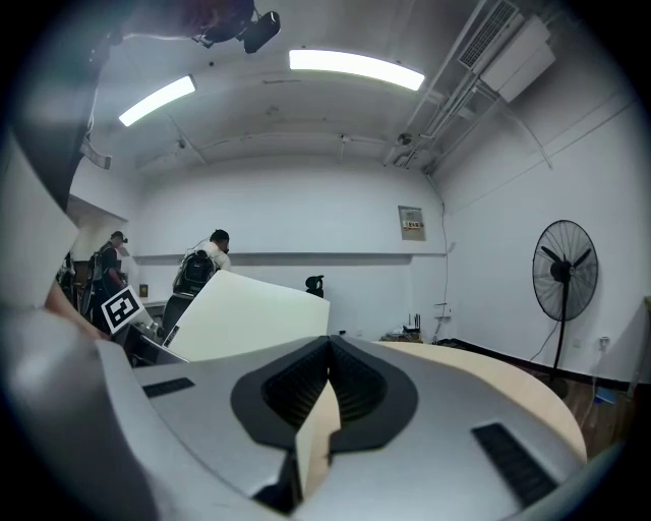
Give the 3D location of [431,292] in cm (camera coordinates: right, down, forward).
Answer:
(154.8, 47.5, 203.5)

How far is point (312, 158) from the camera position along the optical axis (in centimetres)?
209.4

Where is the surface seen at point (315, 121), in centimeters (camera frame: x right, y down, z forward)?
(-18.0, -192.0, 167.6)

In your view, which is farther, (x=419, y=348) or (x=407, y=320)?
(x=407, y=320)

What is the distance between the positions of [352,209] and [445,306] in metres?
2.044

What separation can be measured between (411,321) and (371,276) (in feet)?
2.978

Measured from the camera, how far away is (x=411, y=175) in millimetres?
2235

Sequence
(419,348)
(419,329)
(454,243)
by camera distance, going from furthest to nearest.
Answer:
(454,243)
(419,329)
(419,348)

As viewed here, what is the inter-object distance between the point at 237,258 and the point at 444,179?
11.358 feet

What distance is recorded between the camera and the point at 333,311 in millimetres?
1952

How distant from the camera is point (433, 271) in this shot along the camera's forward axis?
207.5 centimetres

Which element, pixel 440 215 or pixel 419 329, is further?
pixel 440 215

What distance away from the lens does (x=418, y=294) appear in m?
2.031

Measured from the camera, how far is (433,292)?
80.08 inches

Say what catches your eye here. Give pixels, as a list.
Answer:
- sheet (254,315)
- worktop (497,378)

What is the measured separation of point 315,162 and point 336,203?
0.763m

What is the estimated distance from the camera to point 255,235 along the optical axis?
1886mm

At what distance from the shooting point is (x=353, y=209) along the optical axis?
6.699 feet
